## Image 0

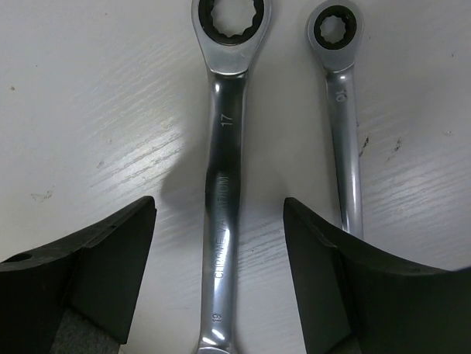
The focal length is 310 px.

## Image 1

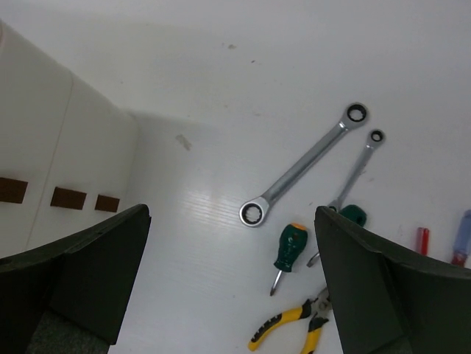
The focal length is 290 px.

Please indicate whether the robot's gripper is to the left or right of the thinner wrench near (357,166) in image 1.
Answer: left
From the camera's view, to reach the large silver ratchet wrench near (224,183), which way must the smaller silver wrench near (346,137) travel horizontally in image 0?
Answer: left
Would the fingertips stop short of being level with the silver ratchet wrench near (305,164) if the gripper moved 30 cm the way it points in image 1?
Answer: Nope
